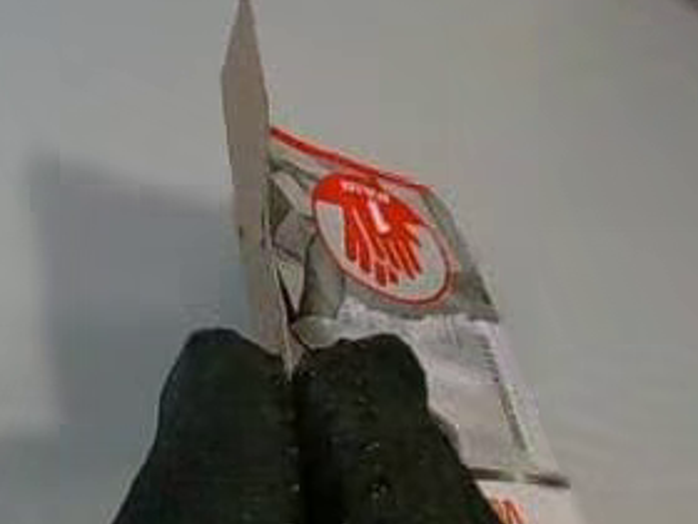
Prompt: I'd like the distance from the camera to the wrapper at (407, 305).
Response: ~15.7 centimeters

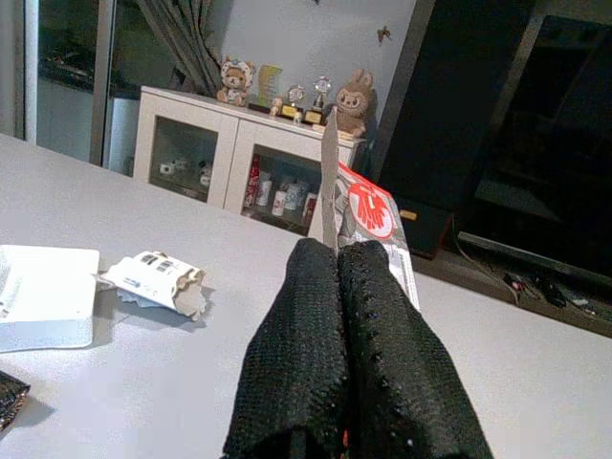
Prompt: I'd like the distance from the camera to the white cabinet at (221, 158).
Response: ~123.2 centimeters

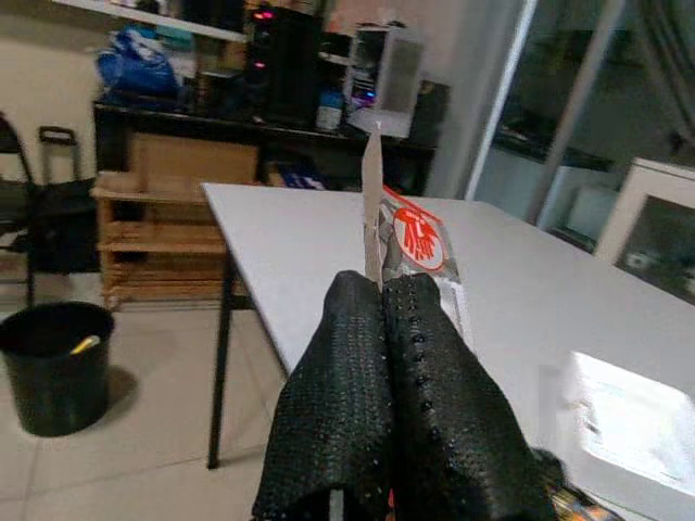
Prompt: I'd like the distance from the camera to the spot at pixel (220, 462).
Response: ~109.7 centimeters

